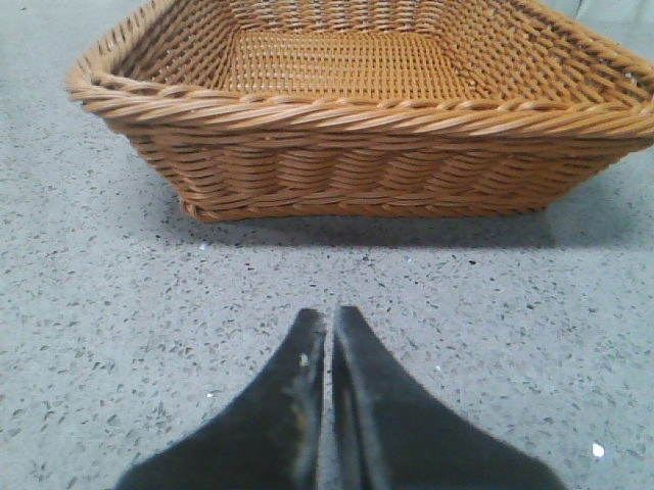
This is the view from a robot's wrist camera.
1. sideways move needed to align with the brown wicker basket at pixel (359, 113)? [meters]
0.012 m to the right
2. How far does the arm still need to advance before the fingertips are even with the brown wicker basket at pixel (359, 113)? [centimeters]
around 7.3 cm
